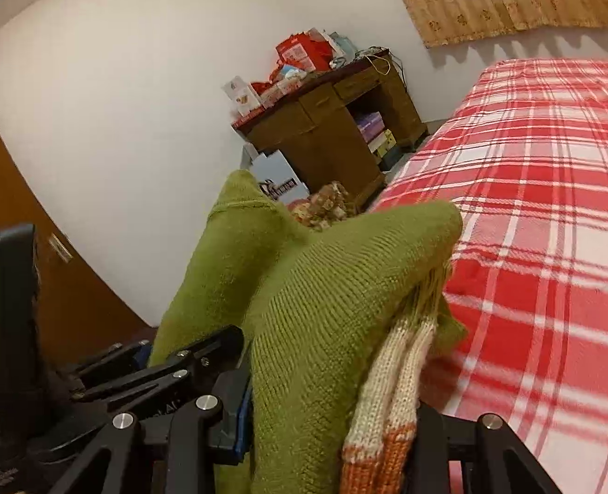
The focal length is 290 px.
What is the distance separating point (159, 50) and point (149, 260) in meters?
1.30

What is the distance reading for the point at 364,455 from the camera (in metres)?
0.06

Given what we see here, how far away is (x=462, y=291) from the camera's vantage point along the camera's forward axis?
166 millimetres

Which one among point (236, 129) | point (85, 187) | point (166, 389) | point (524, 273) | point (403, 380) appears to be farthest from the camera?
point (236, 129)

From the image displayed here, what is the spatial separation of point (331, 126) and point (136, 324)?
1433mm

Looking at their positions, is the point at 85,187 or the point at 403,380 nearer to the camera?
the point at 403,380

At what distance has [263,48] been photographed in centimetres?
170.9

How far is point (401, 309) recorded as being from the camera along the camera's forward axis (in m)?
0.08

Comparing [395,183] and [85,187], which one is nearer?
[395,183]

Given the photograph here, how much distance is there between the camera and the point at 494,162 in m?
0.27

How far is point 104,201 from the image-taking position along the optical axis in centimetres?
121.1

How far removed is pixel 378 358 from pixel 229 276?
0.10 m

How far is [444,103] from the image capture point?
1755mm

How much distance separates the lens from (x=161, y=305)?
1.43 metres

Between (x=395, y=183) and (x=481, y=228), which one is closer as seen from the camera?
(x=481, y=228)

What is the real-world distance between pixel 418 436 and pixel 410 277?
0.149ft

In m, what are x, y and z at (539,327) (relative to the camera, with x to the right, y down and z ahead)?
(0.133, 0.042, 0.116)

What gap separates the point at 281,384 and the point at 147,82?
180.9cm

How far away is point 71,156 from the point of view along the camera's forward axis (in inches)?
41.96

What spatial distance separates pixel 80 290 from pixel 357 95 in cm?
183.0

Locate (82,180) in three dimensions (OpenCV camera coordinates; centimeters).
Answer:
(-113.3, -37.6, 112.2)

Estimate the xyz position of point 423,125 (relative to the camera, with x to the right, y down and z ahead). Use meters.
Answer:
(0.911, -0.959, 1.943)

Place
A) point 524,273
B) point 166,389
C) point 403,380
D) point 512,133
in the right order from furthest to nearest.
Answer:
point 512,133 → point 524,273 → point 166,389 → point 403,380
